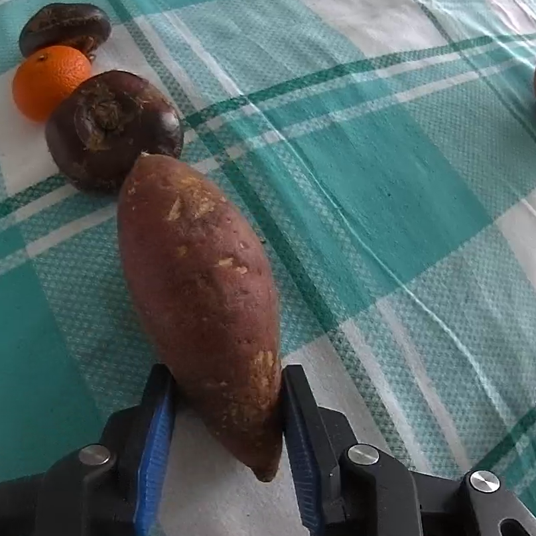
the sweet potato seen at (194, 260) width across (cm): 3.5
